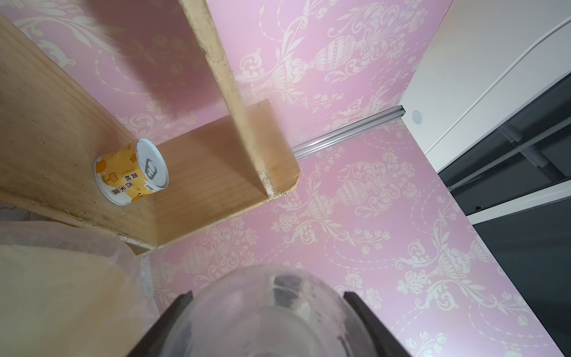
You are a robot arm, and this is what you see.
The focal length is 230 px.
In this picture, how far from the camera is the point at column 225, row 159?
Answer:
Its depth is about 42.1cm.
How much extra depth does the point at column 311, row 216 have over the point at column 180, row 222?
Answer:
The point at column 311, row 216 is farther by 38.2cm.
How far back from the lens is the point at column 28, row 59?
Answer:
About 24.0cm.
